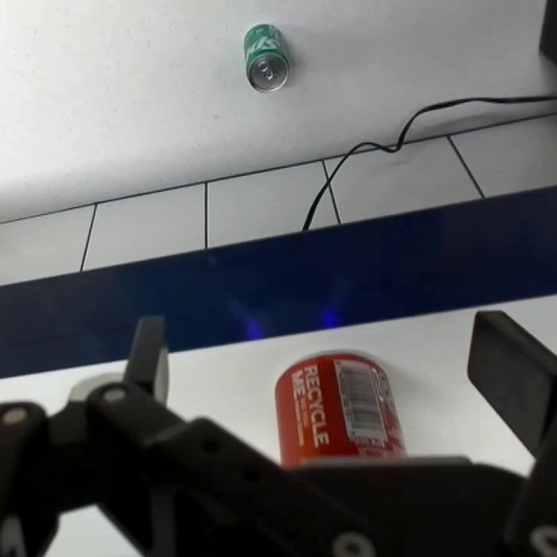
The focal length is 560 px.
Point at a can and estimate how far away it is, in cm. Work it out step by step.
Pixel: (340, 405)
Edge pixels: (276, 413), (393, 402)
Size in the image = √((393 − 276)² + (413 − 402)²) = 118 px
Real size ≈ 5.3 cm
Distance = focal length × real size ÷ size in the image = 560 × 5.3 ÷ 118 = 25.2 cm
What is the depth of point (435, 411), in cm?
30.3
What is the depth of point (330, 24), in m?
0.803
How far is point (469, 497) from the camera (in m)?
0.086
